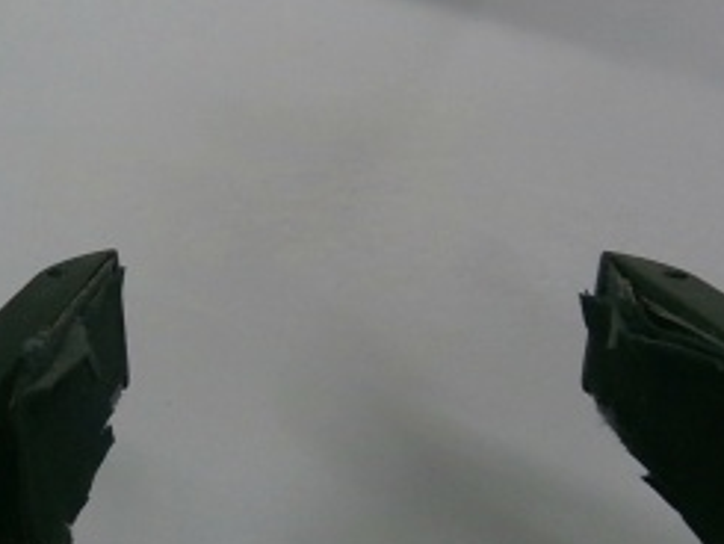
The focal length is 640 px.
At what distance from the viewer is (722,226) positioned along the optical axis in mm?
173

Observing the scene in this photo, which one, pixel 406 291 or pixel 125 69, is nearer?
pixel 406 291

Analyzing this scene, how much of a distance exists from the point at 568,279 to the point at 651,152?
0.163ft

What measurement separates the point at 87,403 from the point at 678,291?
76 millimetres

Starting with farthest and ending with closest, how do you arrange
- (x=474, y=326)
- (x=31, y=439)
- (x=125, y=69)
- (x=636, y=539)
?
(x=125, y=69) > (x=474, y=326) > (x=636, y=539) > (x=31, y=439)

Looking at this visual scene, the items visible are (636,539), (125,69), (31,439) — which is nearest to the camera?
(31,439)

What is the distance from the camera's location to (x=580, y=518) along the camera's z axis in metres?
0.136

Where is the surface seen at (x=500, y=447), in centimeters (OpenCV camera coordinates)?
(2.9, 3.7, 14.1)

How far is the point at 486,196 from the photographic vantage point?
17.3cm

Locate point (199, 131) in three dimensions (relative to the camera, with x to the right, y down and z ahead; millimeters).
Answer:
(-46, -40, 178)

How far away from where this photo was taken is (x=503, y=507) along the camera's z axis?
0.136 m

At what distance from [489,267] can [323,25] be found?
0.096m

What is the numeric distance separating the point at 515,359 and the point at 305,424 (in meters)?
0.050

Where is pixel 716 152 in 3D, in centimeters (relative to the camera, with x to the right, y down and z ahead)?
(9.7, -3.3, 18.5)

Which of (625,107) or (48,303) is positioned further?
(625,107)

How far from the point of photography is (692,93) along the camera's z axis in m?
0.194

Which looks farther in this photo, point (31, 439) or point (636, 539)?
point (636, 539)

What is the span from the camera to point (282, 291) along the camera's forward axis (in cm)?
15.6

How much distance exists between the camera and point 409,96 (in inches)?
7.42

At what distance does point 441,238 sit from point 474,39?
74mm

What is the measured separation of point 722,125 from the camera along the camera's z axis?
0.189 meters

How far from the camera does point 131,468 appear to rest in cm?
13.4

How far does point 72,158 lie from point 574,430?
0.145m
